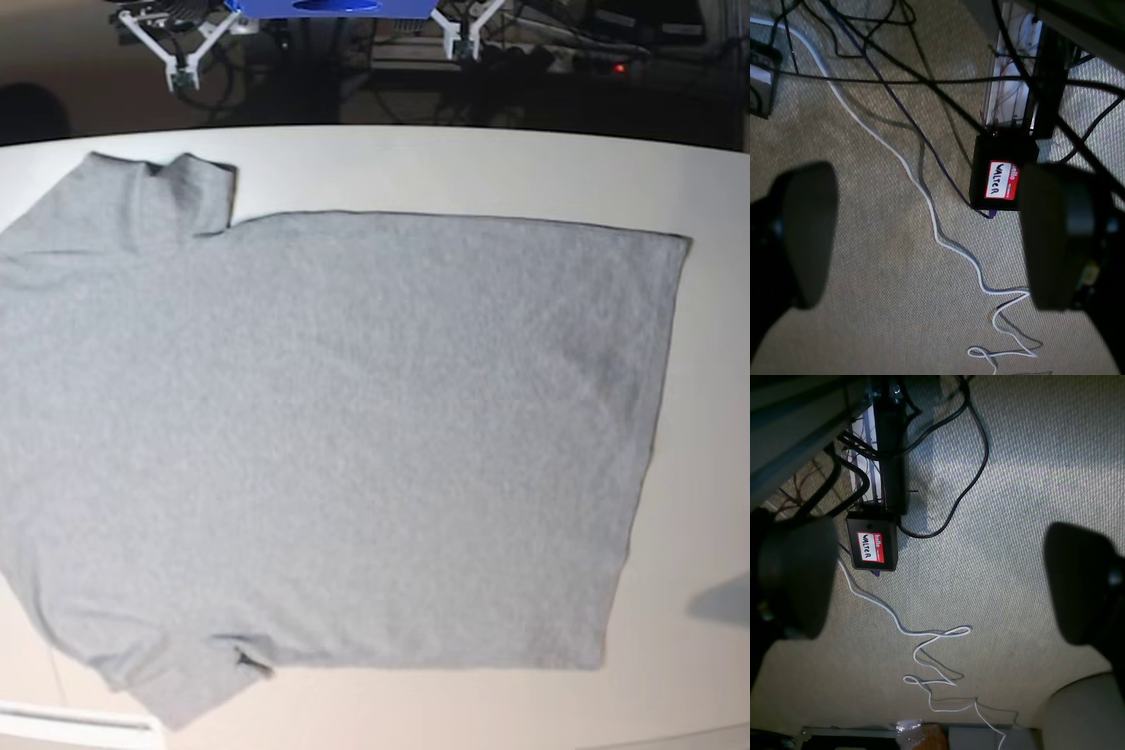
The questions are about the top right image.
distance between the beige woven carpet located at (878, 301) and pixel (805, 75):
42.2 centimeters
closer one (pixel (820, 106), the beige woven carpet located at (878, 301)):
Pixel (820, 106)
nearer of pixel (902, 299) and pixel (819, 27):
Pixel (819, 27)
